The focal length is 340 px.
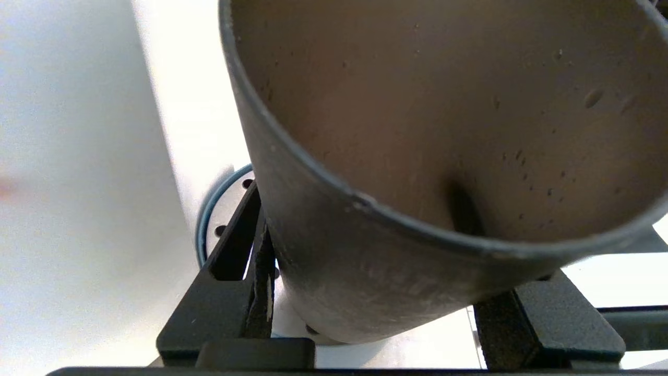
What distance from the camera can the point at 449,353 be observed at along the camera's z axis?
0.209m

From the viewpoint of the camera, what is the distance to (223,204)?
0.663 ft

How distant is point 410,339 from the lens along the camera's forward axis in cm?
21.3
